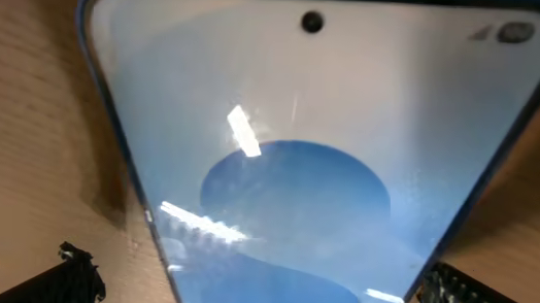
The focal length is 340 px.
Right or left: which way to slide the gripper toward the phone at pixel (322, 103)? right
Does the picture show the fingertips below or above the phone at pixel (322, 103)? below
